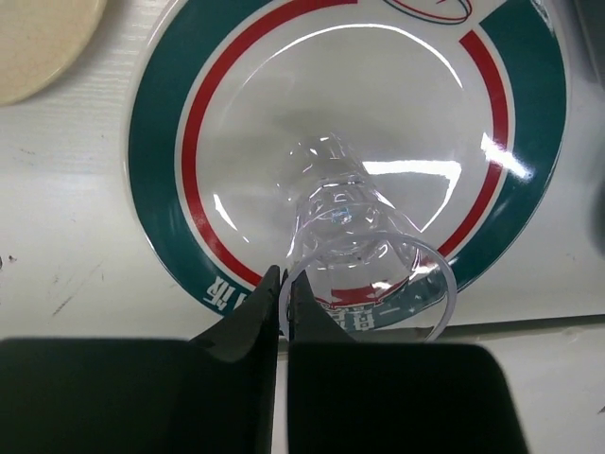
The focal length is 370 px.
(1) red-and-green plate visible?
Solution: Yes
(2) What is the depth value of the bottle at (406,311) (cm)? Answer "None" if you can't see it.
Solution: None
